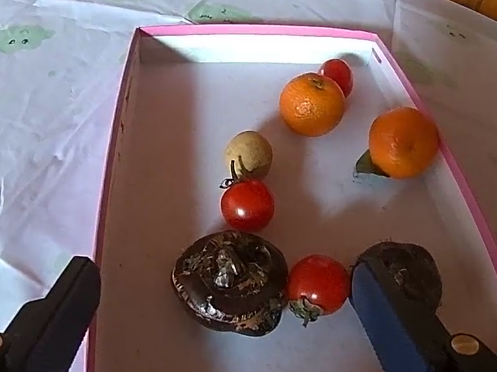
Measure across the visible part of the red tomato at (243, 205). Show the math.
Physical size: about 2.5 cm
Opposite edges: (220, 205), (274, 205)
Size in the image = 274 - 220 = 54 px
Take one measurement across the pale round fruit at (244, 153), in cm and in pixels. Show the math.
Physical size: about 2.5 cm
Opposite edges: (224, 152), (272, 155)
Size in the image = sqrt((272 - 224)^2 + (155 - 152)^2) = 48 px
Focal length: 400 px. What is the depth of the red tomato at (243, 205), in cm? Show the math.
Depth = focal length * physical size / size in the image = 400 * 2.5 / 54 = 18.5 cm
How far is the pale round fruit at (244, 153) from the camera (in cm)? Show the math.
Depth = focal length * physical size / size in the image = 400 * 2.5 / 48 = 20.8 cm
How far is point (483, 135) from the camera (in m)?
0.266
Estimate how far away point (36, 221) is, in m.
0.194
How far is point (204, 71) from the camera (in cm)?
28.3
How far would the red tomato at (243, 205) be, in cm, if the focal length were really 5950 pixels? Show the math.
Depth = focal length * physical size / size in the image = 5950 * 2.5 / 54 = 275.5 cm
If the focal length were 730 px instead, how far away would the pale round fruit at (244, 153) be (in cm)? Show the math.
Depth = focal length * physical size / size in the image = 730 * 2.5 / 48 = 38.0 cm
